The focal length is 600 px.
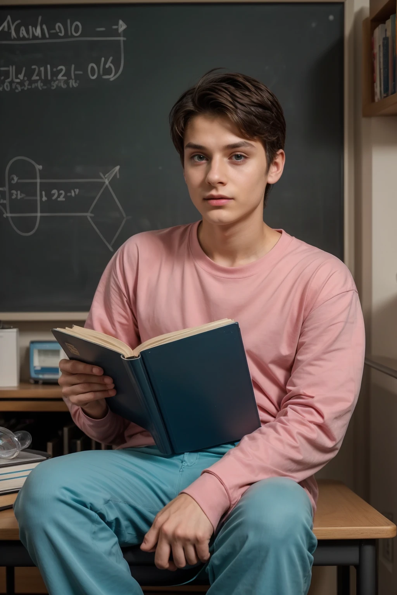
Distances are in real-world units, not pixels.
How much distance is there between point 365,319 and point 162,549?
116 cm

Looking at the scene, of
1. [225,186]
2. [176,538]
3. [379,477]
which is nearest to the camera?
[176,538]

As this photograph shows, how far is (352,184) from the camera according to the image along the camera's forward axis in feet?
6.68

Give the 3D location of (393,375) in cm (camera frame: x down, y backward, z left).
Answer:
(19, -146, -47)

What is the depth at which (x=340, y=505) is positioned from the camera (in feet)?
4.48

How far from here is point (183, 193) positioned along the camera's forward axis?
81.4 inches

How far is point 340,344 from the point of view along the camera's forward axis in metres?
1.22

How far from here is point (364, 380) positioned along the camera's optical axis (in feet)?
6.52

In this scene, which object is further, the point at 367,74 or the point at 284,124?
the point at 367,74

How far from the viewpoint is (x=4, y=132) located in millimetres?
2064

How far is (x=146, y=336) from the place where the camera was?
142 centimetres

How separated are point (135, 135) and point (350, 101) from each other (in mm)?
731

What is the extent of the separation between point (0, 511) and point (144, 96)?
140 centimetres

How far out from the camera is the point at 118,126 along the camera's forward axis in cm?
206

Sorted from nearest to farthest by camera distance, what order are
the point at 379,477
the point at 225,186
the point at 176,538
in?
the point at 176,538 → the point at 225,186 → the point at 379,477

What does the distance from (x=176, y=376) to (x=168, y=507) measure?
0.75 ft

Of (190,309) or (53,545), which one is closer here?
(53,545)

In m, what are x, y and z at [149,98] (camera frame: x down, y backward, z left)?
(-0.68, -2.05, 0.17)

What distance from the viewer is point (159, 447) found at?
120 cm

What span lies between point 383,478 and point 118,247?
1.14 m

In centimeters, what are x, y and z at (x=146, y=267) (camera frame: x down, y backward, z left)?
(-7, -146, 13)

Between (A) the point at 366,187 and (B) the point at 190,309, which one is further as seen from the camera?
(A) the point at 366,187

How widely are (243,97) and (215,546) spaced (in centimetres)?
92
